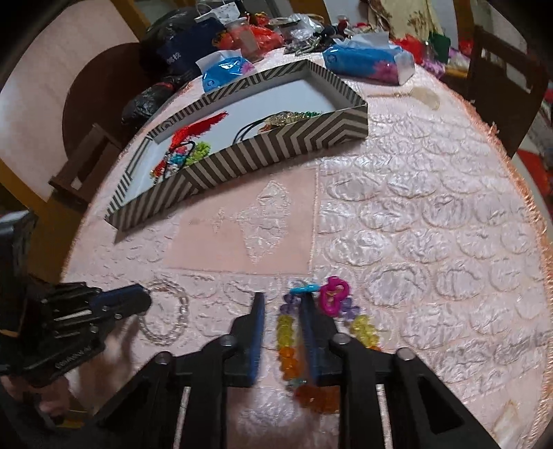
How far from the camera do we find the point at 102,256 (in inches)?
9.54

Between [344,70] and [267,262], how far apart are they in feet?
1.096

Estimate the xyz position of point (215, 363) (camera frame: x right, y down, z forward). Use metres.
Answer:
(-0.022, 0.042, 0.065)

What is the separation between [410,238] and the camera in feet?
0.396

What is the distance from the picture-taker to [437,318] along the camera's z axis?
0.306 feet

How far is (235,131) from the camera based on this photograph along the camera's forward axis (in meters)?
0.250

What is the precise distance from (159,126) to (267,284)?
38.6 centimetres

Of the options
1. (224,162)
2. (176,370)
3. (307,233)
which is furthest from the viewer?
(224,162)

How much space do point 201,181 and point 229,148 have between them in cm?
5.0

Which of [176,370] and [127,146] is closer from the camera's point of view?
[176,370]

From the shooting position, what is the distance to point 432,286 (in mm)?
103

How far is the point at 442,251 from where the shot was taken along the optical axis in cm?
10.8

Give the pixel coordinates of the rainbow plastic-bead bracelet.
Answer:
(288, 345)

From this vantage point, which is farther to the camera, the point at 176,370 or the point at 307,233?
the point at 307,233

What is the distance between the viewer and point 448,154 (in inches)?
5.37

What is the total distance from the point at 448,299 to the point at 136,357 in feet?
0.817

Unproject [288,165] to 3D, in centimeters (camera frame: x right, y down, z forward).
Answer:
(0.9, -7.2, 18.6)

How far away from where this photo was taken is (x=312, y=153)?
18.5 cm
